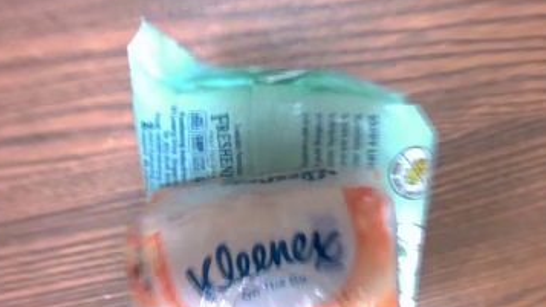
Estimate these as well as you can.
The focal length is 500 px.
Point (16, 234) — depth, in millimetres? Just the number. 234
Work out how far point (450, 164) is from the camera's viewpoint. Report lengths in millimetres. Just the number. 229
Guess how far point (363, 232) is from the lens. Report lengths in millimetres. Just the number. 97
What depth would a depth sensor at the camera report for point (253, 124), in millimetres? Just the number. 115
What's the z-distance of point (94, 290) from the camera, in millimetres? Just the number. 238
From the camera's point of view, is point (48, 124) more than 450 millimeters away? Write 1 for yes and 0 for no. 0
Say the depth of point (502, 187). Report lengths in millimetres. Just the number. 231
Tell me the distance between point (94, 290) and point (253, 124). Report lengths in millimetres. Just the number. 161
